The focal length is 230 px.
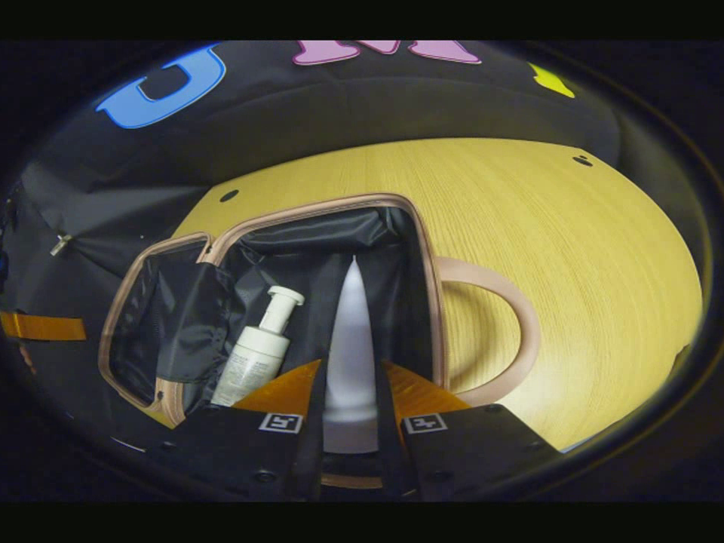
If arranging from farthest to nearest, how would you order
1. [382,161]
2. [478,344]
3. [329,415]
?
[382,161], [478,344], [329,415]

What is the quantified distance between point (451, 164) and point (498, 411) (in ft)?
1.43

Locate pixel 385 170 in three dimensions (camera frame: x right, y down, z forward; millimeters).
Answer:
(46, -210, 378)

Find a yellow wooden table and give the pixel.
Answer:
(541, 225)

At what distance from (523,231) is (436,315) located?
0.20 m

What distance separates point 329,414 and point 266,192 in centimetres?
48.3

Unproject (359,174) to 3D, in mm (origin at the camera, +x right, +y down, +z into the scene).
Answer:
(-2, -206, 390)

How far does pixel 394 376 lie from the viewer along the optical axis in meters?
0.12

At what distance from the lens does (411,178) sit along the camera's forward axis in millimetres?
343

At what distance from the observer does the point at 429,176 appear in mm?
337

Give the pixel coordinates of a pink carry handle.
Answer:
[529,332]

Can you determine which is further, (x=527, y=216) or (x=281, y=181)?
(x=281, y=181)

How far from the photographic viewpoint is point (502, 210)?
0.25 meters

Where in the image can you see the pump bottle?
[259, 351]

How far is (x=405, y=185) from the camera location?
33.3cm

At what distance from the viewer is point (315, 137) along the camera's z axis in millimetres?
463

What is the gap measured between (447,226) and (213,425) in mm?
285

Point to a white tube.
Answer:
(351,325)

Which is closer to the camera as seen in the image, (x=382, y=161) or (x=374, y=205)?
(x=374, y=205)

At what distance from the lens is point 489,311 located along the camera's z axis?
187 millimetres

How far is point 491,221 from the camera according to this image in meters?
0.24
